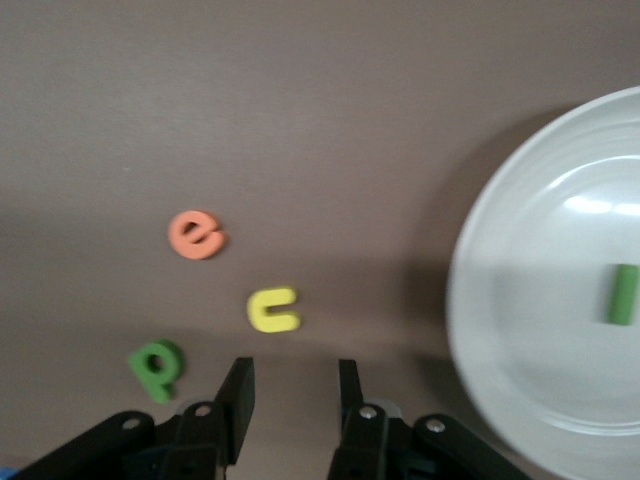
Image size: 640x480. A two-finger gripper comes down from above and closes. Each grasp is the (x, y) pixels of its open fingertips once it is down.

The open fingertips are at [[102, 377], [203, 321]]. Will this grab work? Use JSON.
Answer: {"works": true}

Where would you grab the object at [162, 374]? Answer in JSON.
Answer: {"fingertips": [[130, 387], [197, 346]]}

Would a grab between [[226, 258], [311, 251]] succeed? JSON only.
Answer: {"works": false, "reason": "misses"}

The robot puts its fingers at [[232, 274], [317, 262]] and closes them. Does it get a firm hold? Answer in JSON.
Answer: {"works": false, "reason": "misses"}

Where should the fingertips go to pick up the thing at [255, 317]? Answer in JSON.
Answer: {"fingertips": [[232, 311], [316, 305]]}

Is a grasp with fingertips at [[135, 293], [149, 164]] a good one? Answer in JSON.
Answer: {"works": false, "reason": "misses"}

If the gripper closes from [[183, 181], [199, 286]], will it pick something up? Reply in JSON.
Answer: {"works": true}

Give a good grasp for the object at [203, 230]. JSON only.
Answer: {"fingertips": [[188, 192], [212, 274]]}

